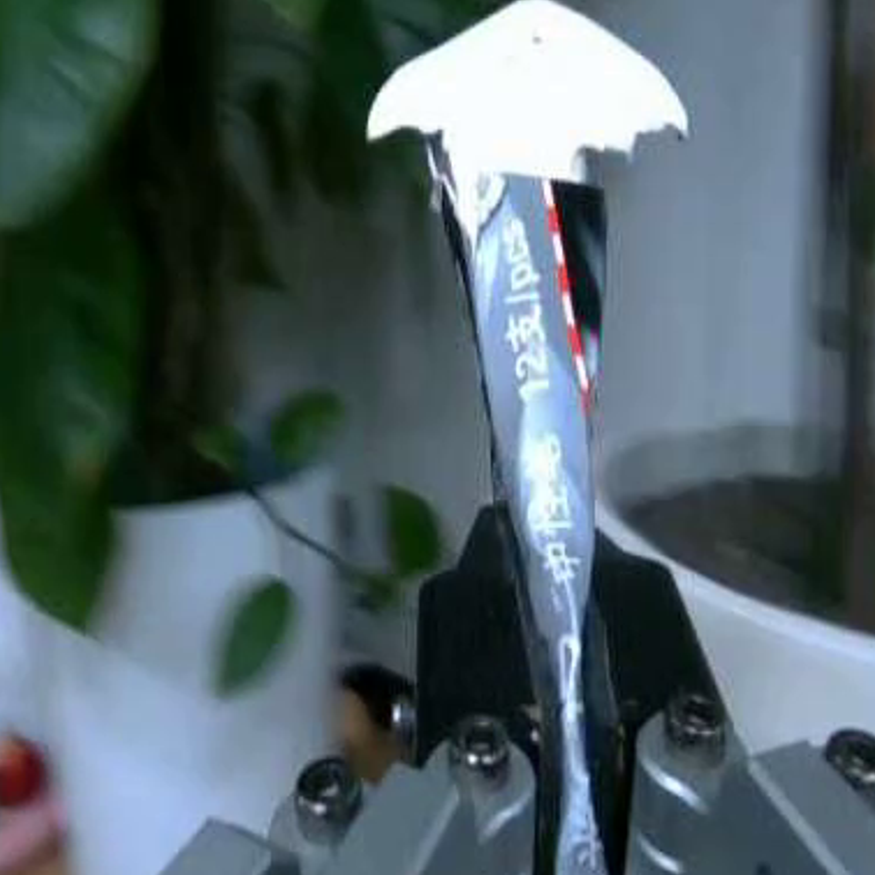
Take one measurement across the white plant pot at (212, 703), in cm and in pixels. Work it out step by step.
True size ≈ 32.0 cm
Opposite edges: (50, 729), (331, 685)
Apparent size = √((331 − 50)² + (729 − 685)²) = 284 px
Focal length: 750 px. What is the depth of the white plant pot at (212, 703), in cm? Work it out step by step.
Depth = focal length × true size / apparent size = 750 × 32.0 / 284 = 84.5 cm
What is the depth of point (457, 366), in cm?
108.2
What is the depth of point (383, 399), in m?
1.174
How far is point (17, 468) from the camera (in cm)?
65.3
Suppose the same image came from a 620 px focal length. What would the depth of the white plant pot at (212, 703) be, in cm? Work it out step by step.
Depth = focal length × true size / apparent size = 620 × 32.0 / 284 = 69.9 cm
